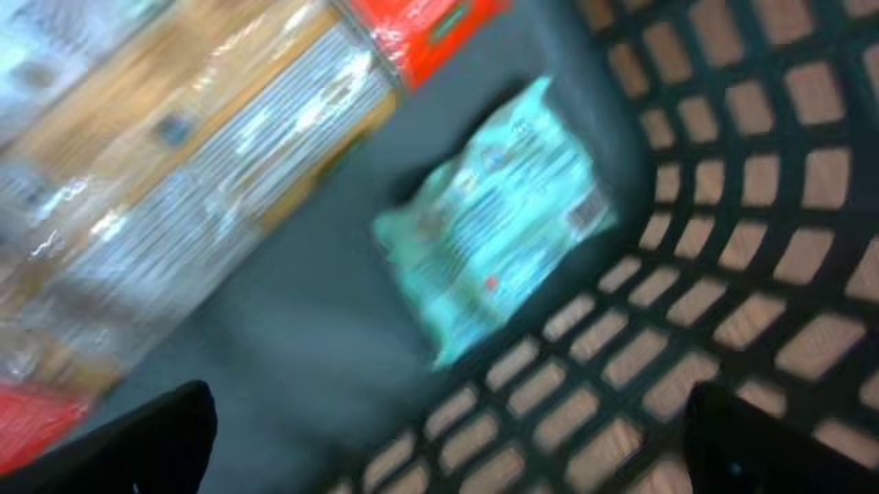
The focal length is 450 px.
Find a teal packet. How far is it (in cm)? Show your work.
Pixel: (496, 218)
Endpoints: (408, 300), (581, 144)
Size in pixels = sqrt((581 - 408)^2 + (300 - 144)^2) = 233 px
Physical size ≈ 11.4 cm
Depth = focal length * physical size / size in pixels = 450 * 11.4 / 233 = 22.0 cm
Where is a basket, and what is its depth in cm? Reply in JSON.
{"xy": [769, 206], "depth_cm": 17.7}
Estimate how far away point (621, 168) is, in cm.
23.6
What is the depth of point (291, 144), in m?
0.174
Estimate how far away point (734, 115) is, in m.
0.181
